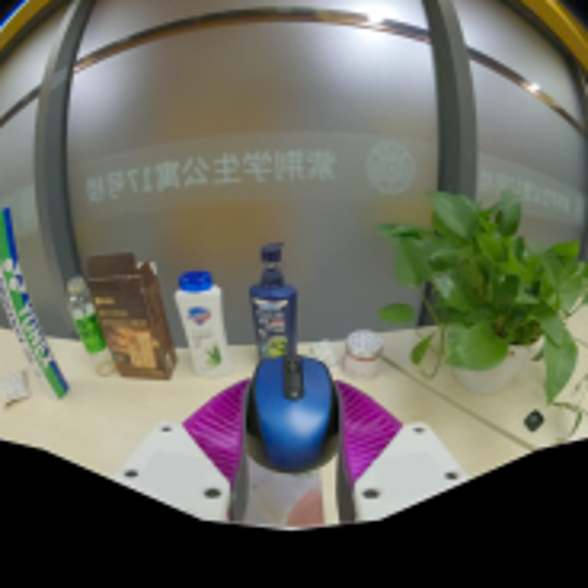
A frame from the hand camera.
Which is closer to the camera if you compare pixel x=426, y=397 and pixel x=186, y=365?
Pixel x=426, y=397, it seems.

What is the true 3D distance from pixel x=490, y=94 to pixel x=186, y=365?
Estimated: 101.1 centimeters.

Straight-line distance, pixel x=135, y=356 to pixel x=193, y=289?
~18.8 centimeters

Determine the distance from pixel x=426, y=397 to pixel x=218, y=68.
Best guess: 76.1 centimeters.

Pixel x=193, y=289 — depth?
It's about 42.7 centimeters away.

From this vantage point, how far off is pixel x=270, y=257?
Maybe 42.9 centimeters.

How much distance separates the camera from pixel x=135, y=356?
I'd estimate 45.6 centimeters.

